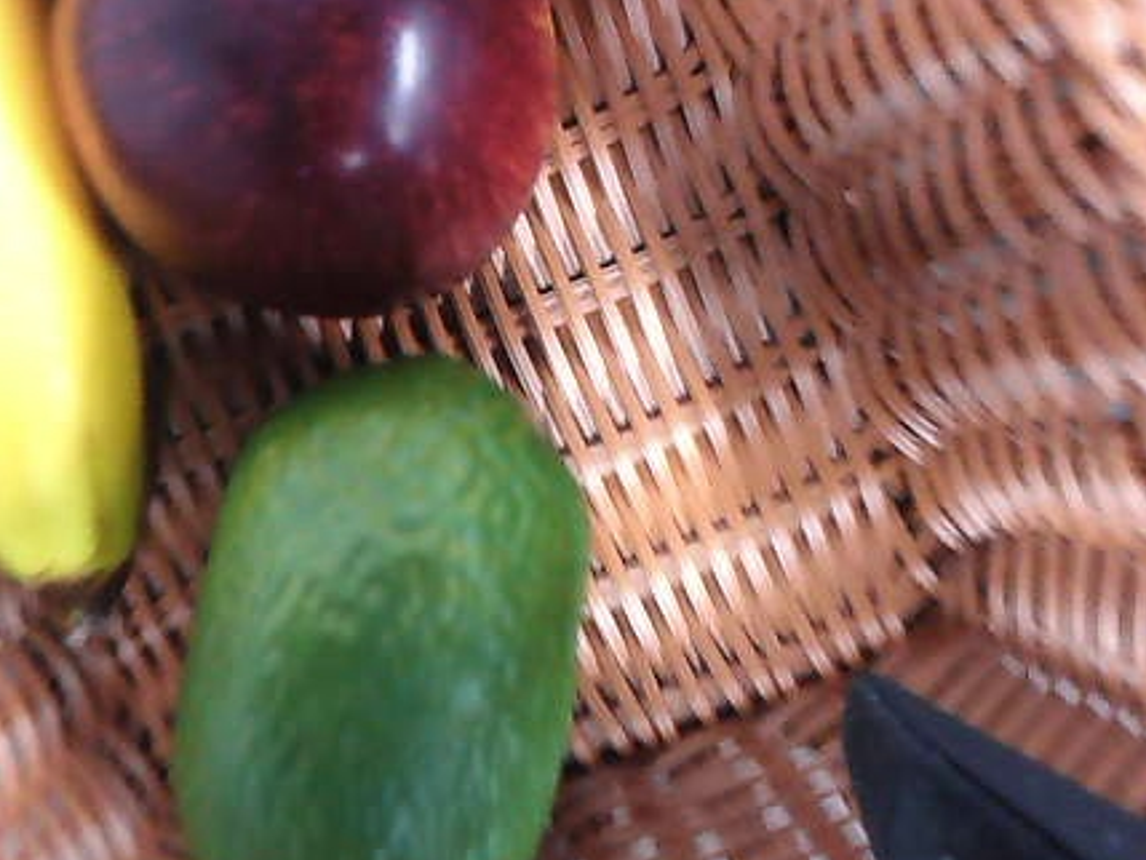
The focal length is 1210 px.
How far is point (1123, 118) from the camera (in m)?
0.132
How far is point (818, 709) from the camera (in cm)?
19.3
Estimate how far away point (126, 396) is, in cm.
17.3
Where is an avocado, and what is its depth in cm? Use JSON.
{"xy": [383, 666], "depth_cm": 14.1}
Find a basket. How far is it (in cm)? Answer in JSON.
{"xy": [784, 316], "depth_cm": 18.6}
